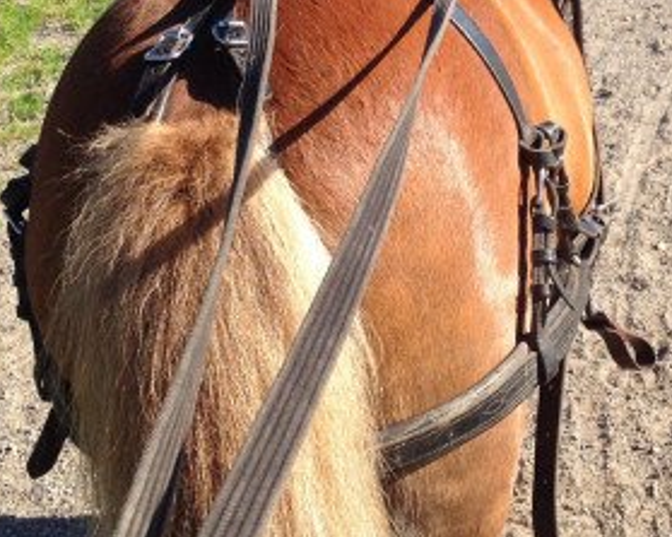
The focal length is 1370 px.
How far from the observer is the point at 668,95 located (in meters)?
5.31

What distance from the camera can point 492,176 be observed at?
1.99m

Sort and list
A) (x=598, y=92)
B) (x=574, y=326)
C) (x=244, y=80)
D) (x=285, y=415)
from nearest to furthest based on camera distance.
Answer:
(x=285, y=415) → (x=244, y=80) → (x=574, y=326) → (x=598, y=92)

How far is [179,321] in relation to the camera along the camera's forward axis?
1690mm

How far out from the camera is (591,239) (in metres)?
2.30

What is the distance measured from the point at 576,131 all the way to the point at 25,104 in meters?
3.94

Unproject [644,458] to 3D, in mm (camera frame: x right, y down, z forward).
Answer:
(793, 490, 3527)

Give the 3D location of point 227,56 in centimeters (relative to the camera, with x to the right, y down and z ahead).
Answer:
(-15, -29, 191)

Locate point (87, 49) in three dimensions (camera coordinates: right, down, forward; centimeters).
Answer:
(-41, -36, 228)

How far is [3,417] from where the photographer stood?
13.5ft

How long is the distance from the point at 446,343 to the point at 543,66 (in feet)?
2.13

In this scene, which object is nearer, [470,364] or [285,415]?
[285,415]

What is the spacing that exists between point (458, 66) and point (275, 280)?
527 millimetres

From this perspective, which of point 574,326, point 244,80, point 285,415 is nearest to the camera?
point 285,415

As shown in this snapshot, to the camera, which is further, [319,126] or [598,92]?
[598,92]

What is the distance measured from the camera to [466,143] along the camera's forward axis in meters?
1.96

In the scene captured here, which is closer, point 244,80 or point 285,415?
point 285,415

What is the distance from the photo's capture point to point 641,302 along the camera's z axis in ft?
13.5

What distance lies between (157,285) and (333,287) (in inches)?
9.3

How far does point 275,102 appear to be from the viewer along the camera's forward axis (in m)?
1.91

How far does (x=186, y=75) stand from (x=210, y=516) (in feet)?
2.32

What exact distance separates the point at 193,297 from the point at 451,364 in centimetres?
42

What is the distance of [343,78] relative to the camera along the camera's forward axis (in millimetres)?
1940
